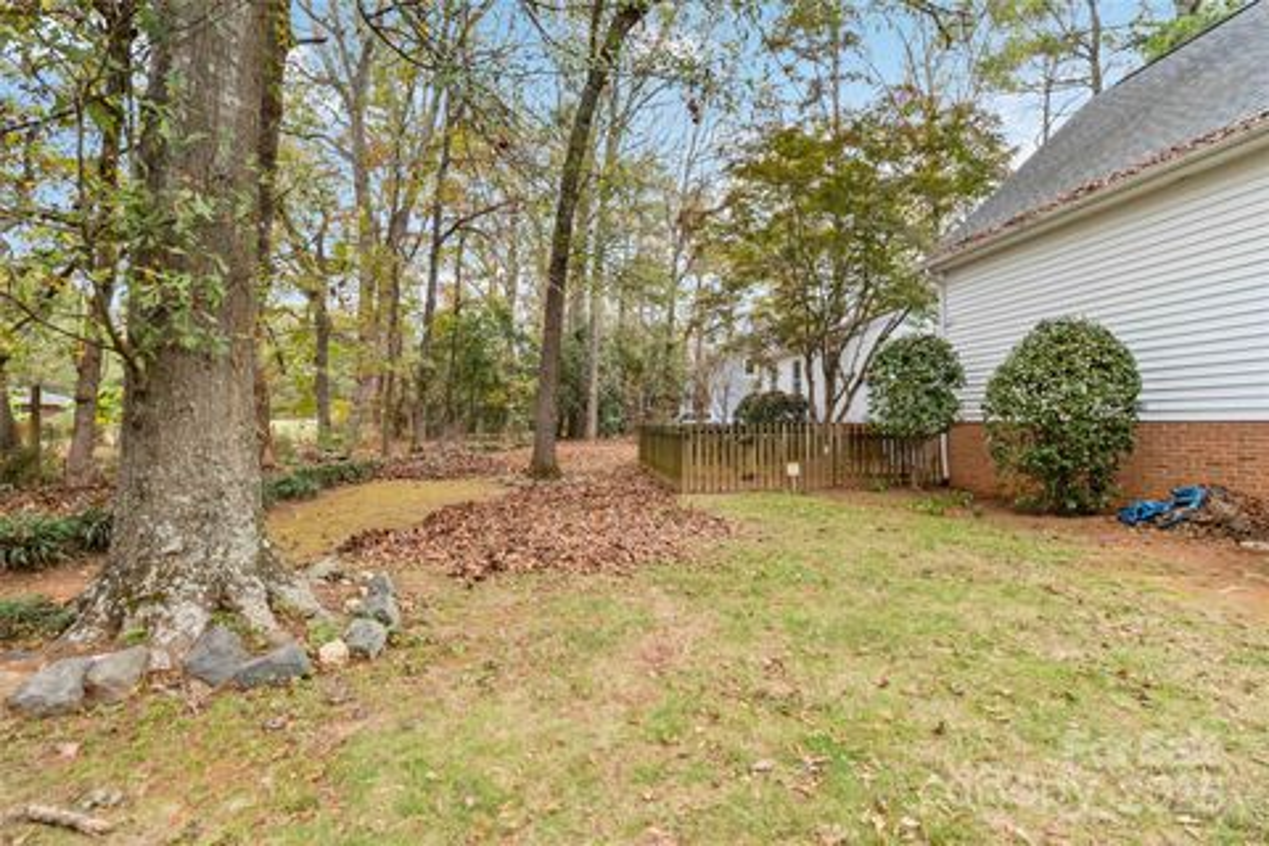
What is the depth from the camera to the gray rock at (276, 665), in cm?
314.1
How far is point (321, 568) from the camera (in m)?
4.598
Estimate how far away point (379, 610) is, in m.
3.896
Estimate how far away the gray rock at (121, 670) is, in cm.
294.1
